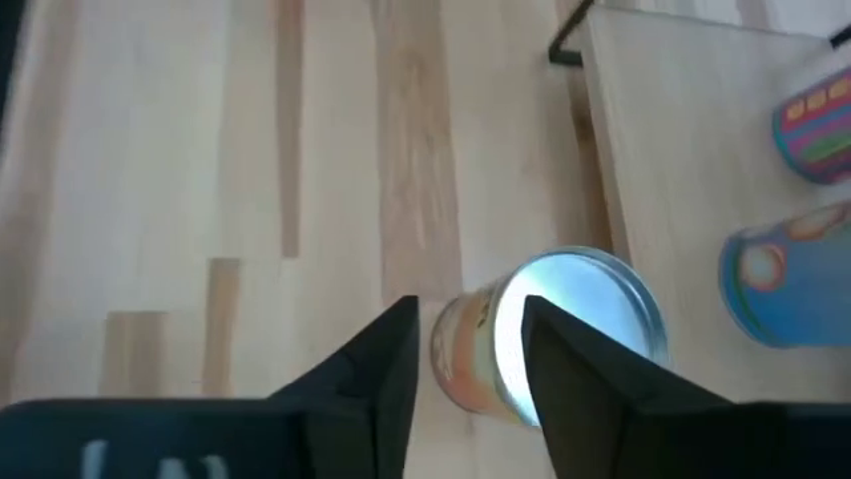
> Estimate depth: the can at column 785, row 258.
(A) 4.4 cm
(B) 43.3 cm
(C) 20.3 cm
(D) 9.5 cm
C
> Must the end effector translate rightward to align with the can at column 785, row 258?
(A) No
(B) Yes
B
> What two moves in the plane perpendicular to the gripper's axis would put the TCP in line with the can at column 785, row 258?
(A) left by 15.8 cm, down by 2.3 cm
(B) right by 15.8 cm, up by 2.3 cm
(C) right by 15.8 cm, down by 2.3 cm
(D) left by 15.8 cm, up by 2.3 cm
C
